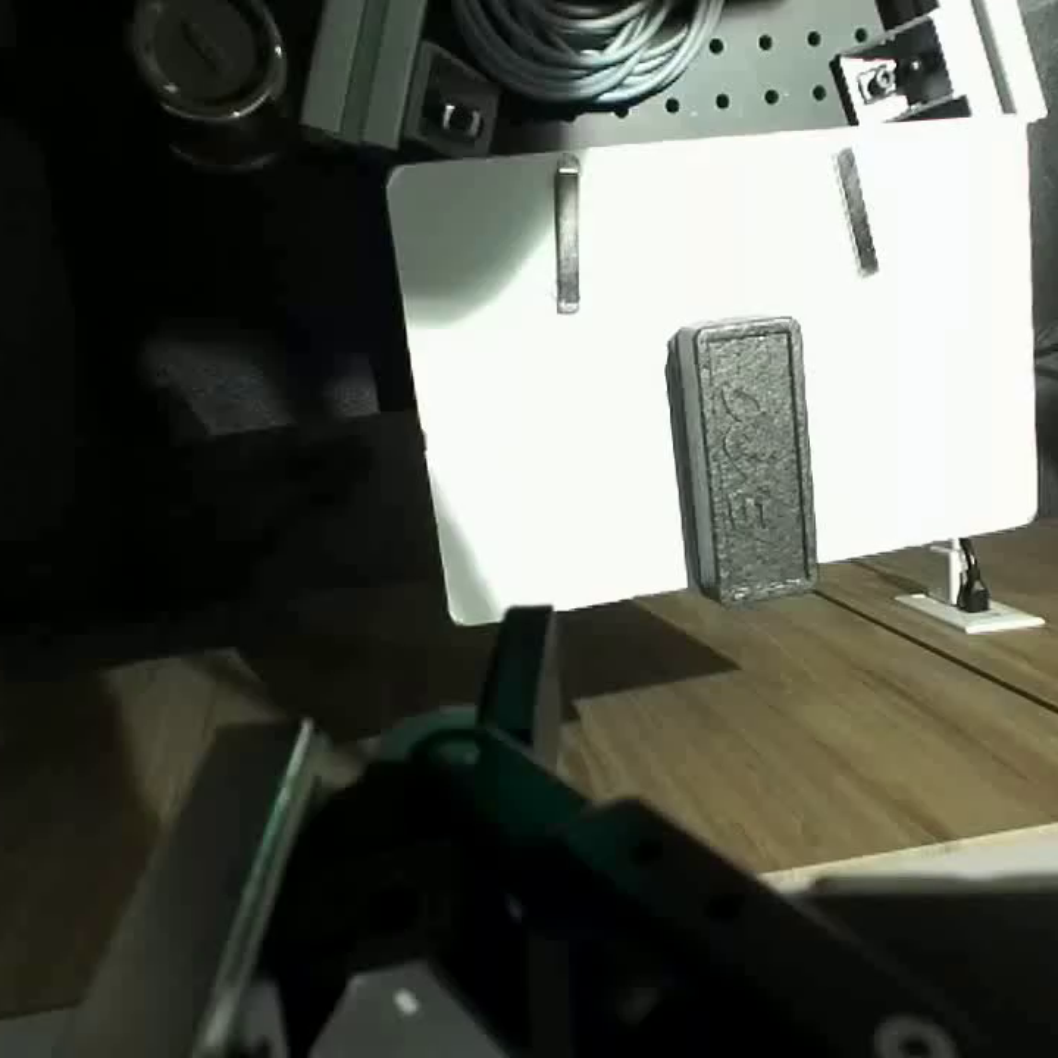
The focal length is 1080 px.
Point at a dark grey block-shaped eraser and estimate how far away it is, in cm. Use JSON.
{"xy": [757, 454], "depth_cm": 48.7}
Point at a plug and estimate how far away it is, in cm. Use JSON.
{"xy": [972, 612], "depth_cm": 108.6}
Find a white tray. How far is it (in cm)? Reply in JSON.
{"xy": [529, 470], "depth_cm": 47.5}
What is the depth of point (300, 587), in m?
1.304
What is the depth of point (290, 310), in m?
0.486
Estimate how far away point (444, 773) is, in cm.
10.9
